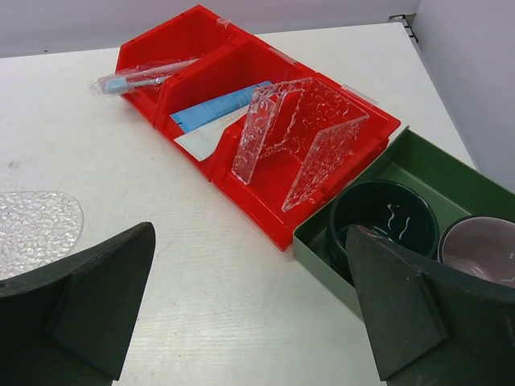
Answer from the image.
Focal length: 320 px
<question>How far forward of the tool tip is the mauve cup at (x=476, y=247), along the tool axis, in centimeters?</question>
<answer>6.5cm</answer>
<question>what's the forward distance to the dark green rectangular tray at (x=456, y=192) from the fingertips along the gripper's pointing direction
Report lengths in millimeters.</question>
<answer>146mm</answer>
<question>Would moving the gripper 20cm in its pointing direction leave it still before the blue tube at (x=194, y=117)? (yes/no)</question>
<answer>Yes</answer>
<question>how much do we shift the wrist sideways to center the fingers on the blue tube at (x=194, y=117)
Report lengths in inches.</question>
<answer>Left by 3.0in</answer>
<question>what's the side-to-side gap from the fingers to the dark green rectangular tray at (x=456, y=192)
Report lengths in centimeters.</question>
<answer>Right by 23.0cm</answer>
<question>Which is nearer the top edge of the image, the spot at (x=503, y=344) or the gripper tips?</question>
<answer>The gripper tips</answer>
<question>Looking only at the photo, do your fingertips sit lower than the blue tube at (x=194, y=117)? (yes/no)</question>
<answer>Yes</answer>
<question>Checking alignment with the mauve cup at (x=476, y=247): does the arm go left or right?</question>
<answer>Right</answer>
